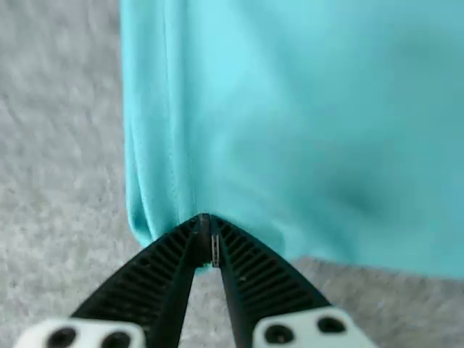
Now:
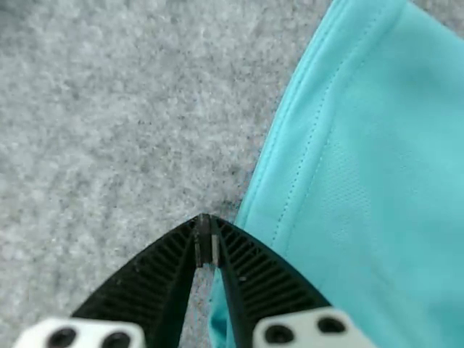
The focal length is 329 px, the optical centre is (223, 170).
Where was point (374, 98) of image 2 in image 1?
out of view
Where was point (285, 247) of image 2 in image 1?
[185, 48]
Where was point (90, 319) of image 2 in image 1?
on the gripper
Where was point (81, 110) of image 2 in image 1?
out of view
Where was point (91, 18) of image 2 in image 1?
out of view
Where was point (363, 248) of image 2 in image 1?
[275, 26]
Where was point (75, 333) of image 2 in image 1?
on the gripper
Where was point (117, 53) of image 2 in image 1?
out of view
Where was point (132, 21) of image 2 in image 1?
out of view
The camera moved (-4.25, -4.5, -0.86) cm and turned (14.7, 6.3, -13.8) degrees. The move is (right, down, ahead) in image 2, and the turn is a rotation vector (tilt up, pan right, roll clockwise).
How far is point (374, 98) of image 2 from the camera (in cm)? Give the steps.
Same point in image 1: out of view, so can't triangulate
Depth by eye ≈ 12.3 cm
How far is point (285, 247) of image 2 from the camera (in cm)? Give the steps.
Same point in image 1: (185, 48)
Lens distortion: small
With the camera's turn undone = (185, 48) rotated by (-14.7, -6.3, 13.8) degrees = (171, 126)
Shift in y = 126 - 247 = -121 px
Pixels from centre = 126 - 170 = -44 px
Depth = (focal length * move down - pixels from centre * move ahead) / shift = (329 * (-4.5) - (-44) * (-0.86)) / (-121) = (-1480.5 - 37.84) / (-121) = -1518.34 / (-121) = 12.5 cm
